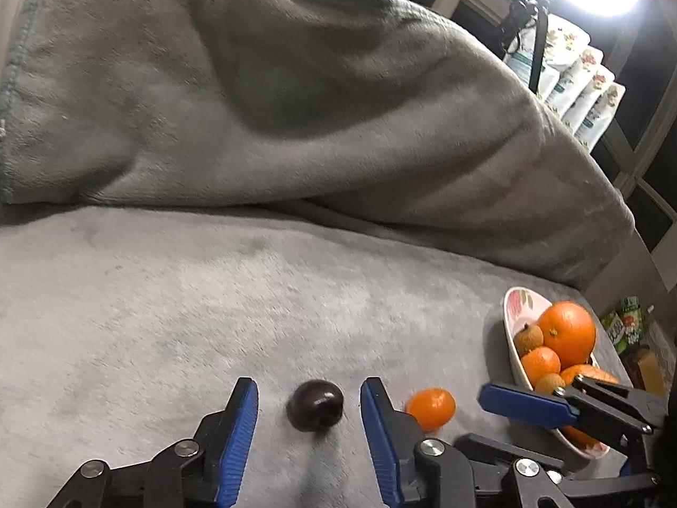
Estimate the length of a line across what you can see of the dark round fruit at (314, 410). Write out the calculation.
Physical span ≈ 2.5 cm
Opposite edges: (314, 379), (314, 433)
Span in the image = 433 − 379 = 54 px
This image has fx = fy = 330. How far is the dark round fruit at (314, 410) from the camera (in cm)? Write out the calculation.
Distance = focal length × physical span ÷ span in the image = 330 × 2.5 ÷ 54 = 15.3 cm
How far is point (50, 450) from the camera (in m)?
0.09
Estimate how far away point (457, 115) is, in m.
0.20
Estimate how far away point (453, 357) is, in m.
0.21
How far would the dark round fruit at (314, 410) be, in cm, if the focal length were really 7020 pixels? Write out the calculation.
Distance = focal length × physical span ÷ span in the image = 7020 × 2.5 ÷ 54 = 325.0 cm
